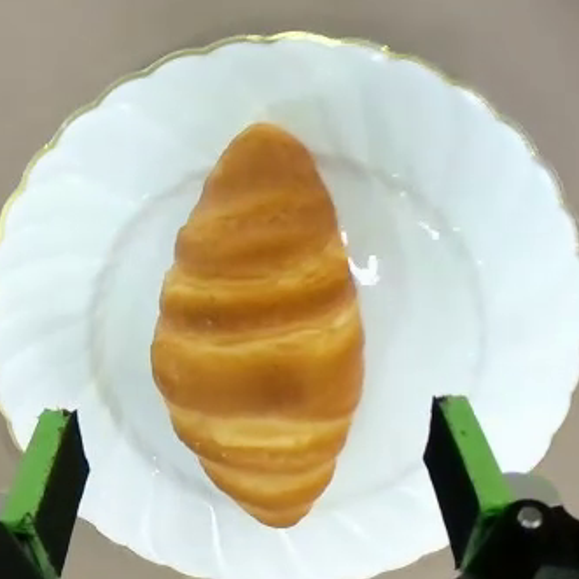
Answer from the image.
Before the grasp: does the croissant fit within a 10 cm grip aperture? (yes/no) yes
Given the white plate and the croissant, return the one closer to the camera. Should be the croissant.
